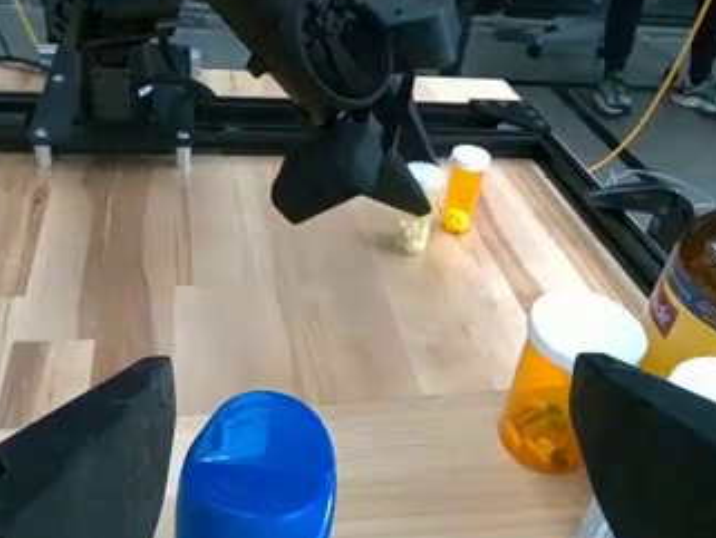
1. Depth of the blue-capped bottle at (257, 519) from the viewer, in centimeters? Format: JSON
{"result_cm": 16.9}
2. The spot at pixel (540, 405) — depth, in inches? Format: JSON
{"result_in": 11.6}
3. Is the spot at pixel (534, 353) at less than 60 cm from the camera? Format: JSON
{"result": true}
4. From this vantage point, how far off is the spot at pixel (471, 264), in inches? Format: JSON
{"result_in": 20.2}
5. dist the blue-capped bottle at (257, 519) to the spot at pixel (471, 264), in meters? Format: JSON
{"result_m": 0.364}
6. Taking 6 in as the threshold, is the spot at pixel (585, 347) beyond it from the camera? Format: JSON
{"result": true}
